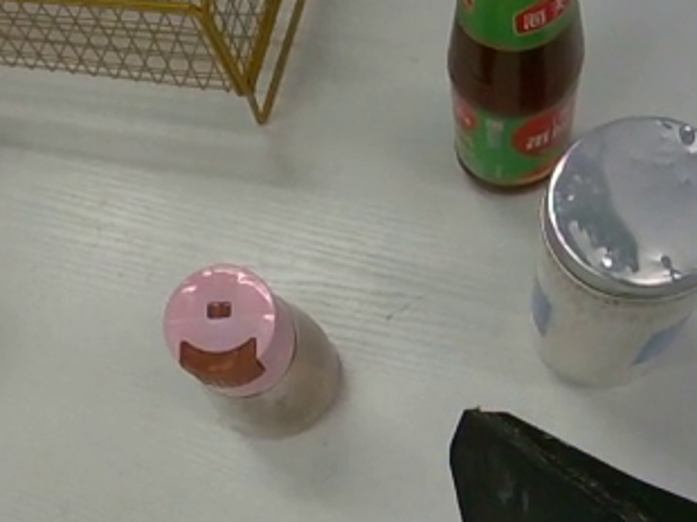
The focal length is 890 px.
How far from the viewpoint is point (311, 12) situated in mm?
507

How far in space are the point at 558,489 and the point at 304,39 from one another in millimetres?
422

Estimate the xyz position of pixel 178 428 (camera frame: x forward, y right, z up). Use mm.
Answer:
(438, -86, -85)

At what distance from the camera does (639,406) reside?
1.355 ft

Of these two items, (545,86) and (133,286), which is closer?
(545,86)

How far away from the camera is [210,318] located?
0.342m

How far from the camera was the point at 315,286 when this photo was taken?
1.484 feet

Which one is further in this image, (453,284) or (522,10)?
(453,284)

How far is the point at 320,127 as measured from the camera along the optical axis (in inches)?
18.98

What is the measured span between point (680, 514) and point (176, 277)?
0.388 metres

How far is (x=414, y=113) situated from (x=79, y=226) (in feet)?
0.630

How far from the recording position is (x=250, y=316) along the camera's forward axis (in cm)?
34.0

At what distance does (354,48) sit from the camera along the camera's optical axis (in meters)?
0.495

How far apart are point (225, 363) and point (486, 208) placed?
0.574 ft

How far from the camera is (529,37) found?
33.5 centimetres

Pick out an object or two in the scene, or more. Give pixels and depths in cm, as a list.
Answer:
- pink-capped bottle [239,349]: 33.7 cm
- silver-lidded jar [639,275]: 28.4 cm

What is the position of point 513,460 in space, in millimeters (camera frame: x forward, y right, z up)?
(125, 22, -27)

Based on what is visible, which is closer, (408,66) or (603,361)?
(603,361)
